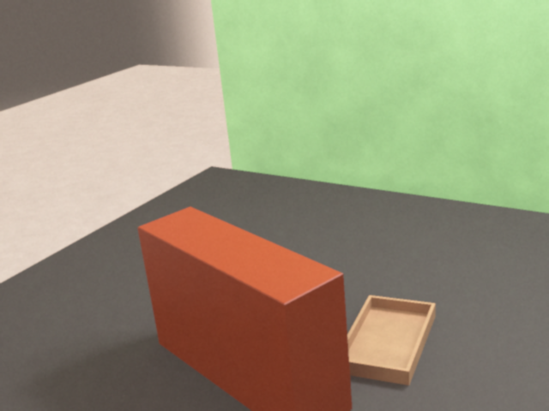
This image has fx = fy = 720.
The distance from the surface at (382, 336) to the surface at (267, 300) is 19.7 centimetres.
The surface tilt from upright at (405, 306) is 2 deg.
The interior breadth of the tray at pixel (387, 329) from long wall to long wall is 6.1 centimetres.
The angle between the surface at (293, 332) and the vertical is 0 deg.
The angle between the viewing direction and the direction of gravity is 67 deg.
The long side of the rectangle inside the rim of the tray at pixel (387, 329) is 10.8 centimetres.
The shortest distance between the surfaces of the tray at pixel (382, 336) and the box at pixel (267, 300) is 2.5 centimetres.
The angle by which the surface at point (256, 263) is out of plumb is 90 deg.
